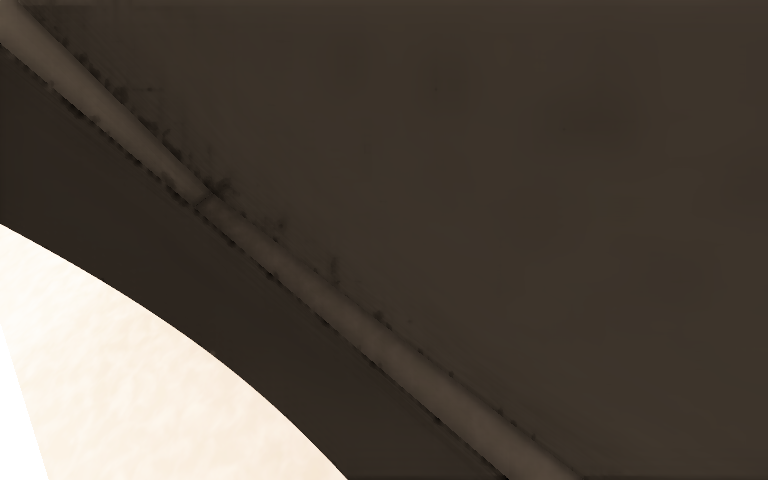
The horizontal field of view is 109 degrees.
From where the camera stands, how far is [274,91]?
0.156 m

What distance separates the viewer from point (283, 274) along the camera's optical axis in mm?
784

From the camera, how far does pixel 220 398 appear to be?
2.083 feet

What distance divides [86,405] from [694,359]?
108.2 centimetres

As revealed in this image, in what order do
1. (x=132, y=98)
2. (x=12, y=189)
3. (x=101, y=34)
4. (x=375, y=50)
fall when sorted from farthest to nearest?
1. (x=132, y=98)
2. (x=101, y=34)
3. (x=375, y=50)
4. (x=12, y=189)

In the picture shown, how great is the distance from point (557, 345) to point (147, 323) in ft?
3.243

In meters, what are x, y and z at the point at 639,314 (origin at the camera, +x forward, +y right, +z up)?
(0.105, 0.098, -0.028)

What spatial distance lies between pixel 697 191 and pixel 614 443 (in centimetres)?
28.0

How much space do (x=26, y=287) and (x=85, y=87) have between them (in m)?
0.741

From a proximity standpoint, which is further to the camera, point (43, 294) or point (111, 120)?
point (43, 294)

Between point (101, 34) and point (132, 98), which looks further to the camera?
point (132, 98)

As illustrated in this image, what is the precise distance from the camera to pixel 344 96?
0.393 feet

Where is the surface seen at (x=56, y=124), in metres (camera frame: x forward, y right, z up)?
(0.058, -0.069, 0.024)

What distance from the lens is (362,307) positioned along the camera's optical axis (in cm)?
67.8

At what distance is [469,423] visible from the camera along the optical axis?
0.542 metres

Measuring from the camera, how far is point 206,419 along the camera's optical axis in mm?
616

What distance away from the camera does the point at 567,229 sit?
0.096 metres

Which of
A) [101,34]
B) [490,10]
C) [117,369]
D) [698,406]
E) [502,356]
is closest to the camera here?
[490,10]

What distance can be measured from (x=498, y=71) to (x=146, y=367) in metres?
0.968

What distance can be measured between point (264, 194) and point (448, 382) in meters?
0.518

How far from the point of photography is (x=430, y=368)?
603 millimetres

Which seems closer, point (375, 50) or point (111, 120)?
point (375, 50)

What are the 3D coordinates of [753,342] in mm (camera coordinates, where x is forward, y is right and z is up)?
(83, 112, -31)
